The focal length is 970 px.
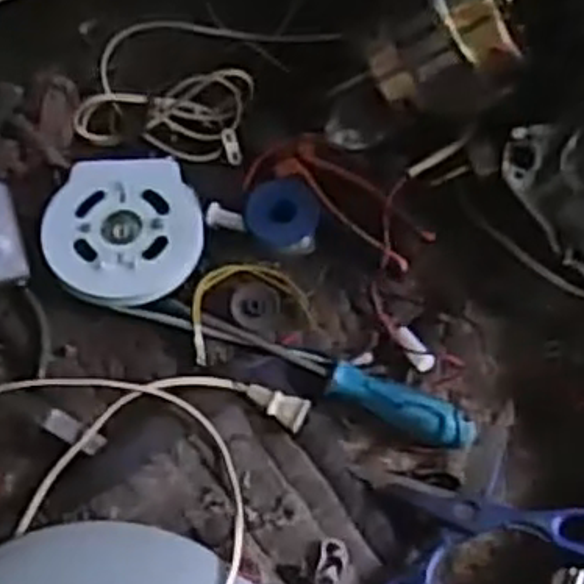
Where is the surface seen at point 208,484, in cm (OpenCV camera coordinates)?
(-5.9, 13.6, 67.1)

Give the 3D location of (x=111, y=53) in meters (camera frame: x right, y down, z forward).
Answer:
(-0.147, -0.190, 0.808)

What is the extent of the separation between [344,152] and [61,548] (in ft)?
1.209

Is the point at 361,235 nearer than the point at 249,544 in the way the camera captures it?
No

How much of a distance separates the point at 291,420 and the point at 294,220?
6.24 inches

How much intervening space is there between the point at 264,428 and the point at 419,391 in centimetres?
11.7

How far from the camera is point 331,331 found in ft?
2.434

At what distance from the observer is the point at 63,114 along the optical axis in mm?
775

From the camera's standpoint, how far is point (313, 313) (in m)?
0.745

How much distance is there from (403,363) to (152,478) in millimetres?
208

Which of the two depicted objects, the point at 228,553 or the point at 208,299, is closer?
the point at 228,553

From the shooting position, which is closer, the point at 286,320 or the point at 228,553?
the point at 228,553

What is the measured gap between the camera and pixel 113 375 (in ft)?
2.356

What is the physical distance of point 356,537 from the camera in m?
0.670

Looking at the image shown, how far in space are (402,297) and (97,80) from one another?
31.0 cm

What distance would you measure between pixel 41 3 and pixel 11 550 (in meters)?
0.467

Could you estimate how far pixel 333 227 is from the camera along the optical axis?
0.757 meters

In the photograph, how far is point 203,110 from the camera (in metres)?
0.789

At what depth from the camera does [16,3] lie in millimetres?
846

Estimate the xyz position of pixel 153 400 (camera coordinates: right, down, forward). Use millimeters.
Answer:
(-98, 77, 680)

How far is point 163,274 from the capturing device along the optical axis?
0.725m
